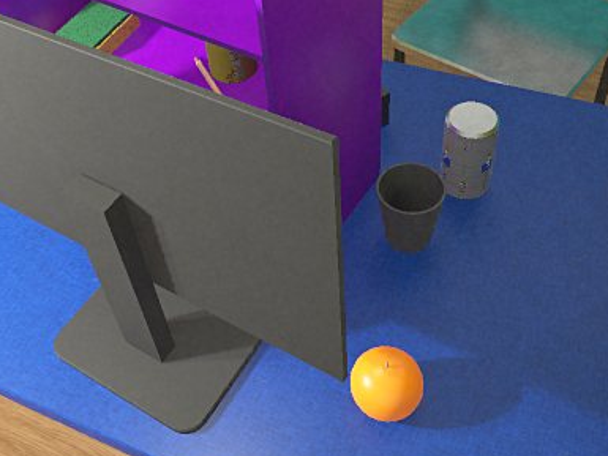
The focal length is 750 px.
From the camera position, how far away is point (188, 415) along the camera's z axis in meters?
0.833

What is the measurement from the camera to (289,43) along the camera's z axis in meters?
0.682

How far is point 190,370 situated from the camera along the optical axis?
0.867 m

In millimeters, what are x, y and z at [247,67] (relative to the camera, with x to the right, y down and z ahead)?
(-69, -195, 892)

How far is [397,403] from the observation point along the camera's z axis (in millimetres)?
782

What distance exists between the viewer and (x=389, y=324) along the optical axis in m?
0.901

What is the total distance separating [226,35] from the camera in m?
0.687

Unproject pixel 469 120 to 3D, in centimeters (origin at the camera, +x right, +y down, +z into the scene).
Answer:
(20.5, -13.3, 93.1)

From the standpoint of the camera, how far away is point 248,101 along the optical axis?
0.888 meters

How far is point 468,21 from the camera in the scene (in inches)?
70.26

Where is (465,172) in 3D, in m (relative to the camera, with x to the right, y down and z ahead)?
(0.205, -0.071, 0.966)

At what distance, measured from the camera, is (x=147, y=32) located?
0.989 metres
